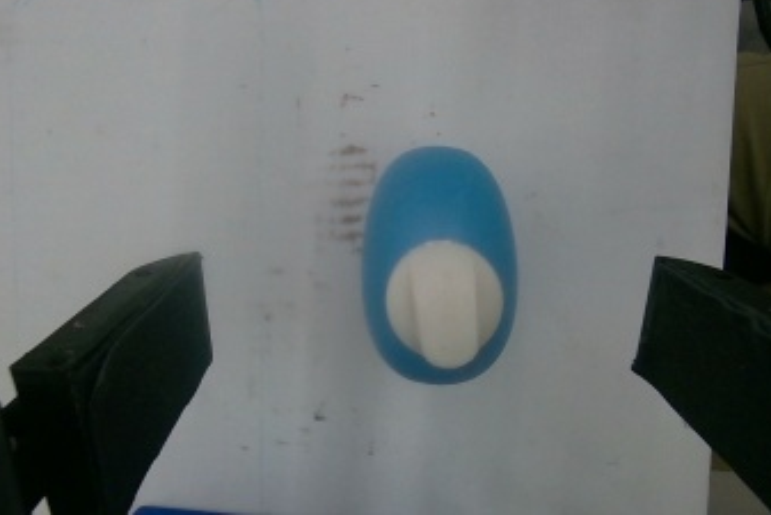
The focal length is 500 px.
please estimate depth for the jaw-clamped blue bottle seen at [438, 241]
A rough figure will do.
~15 cm.
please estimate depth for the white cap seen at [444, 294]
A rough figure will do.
~14 cm.
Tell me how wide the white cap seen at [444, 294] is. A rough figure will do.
~3 cm.
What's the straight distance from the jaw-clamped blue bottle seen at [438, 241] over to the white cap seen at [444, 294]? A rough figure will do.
~2 cm.
